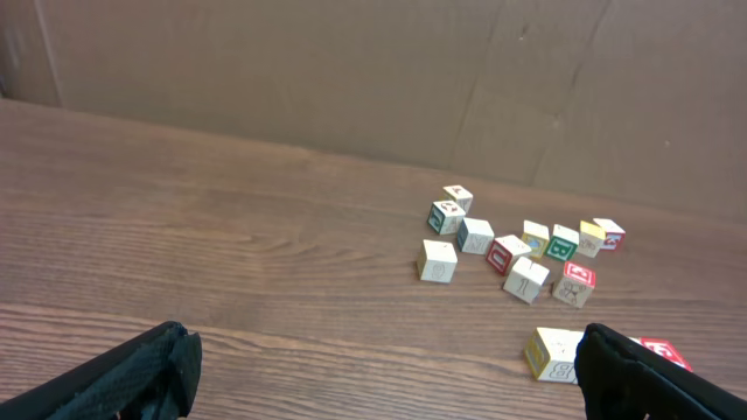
Laterally, the animal cube @ 437,258 lies away from the gripper tips by 2.3 inches to the right.
To line up with the red-faced cube @ 509,249, the gripper must shift right.
The line-drawing cube @ 475,235 is located 13.5 inches from the end effector's fingertips.
Only counting the approach direction, the red-faced cube @ 509,249 is forward of the fingertip plane by 10.6 inches.
In the gripper's forward direction, the gap from the tips to the animal cube @ 437,258 measures 9.2 inches.
